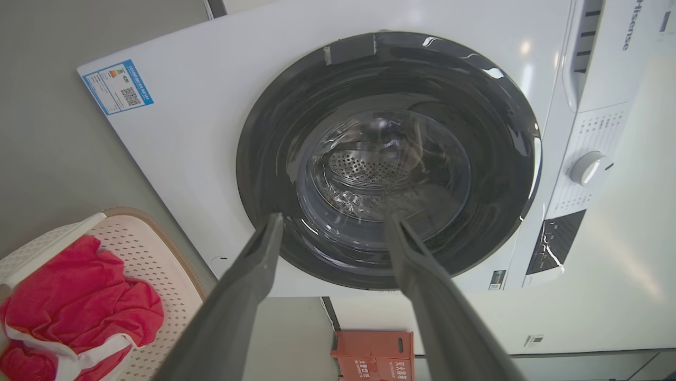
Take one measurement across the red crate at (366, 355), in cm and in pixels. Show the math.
Real size ≈ 46.7 cm
Endpoints: (331, 355), (413, 355)
Apparent size = 413 − 331 = 82 px
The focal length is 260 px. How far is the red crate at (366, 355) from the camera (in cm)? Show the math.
Distance from the camera = focal length × real size / apparent size = 260 × 46.7 / 82 = 148.1 cm
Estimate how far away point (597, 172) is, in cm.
37.2
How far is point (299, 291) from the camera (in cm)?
66.2
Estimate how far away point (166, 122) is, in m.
0.441
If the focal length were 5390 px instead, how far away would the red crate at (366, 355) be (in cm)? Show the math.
Distance from the camera = focal length × real size / apparent size = 5390 × 46.7 / 82 = 3069.7 cm
